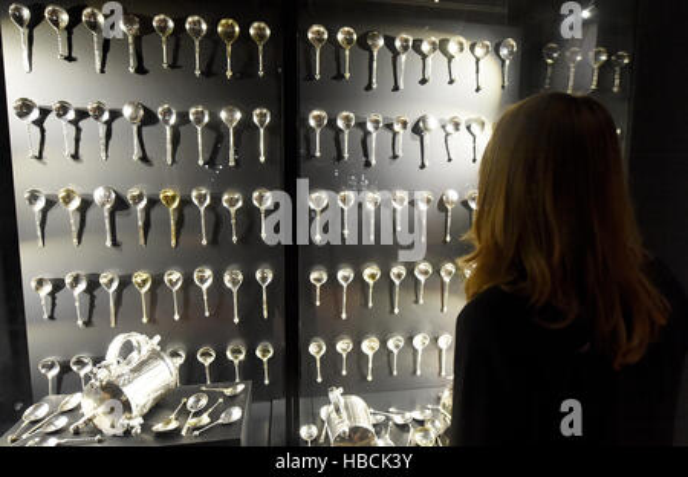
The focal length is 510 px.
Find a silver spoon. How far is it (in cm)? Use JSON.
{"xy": [95, 31], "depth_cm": 116.3}
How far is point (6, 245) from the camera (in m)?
1.210
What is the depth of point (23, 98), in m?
1.154
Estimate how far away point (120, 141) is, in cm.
120.6
